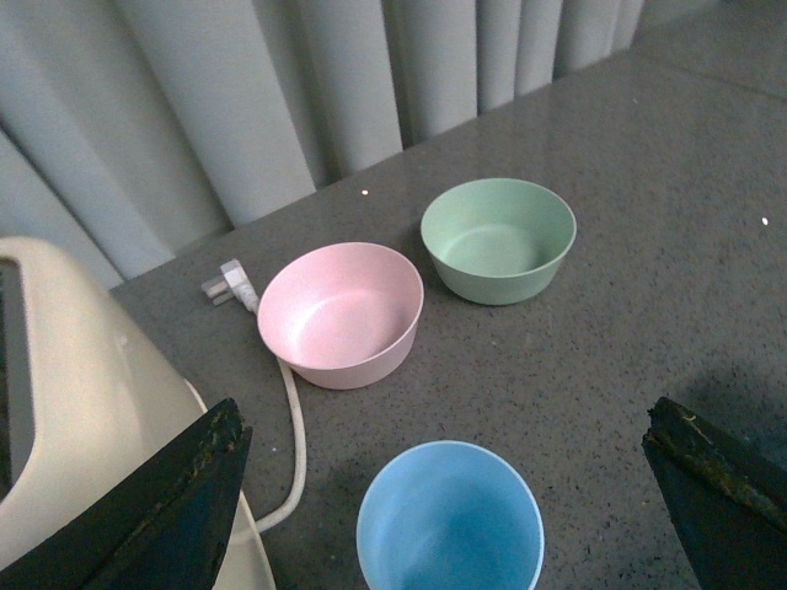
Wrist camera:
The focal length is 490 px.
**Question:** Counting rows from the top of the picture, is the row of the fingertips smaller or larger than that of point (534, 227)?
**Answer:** Larger.

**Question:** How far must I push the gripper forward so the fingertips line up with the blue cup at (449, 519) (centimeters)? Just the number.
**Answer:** 9.6

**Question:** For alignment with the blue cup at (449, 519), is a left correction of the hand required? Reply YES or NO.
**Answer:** NO.

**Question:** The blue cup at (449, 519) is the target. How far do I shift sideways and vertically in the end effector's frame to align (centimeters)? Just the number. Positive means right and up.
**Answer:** (2.2, -16.8)

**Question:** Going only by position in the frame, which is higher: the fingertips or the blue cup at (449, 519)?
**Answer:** The fingertips.

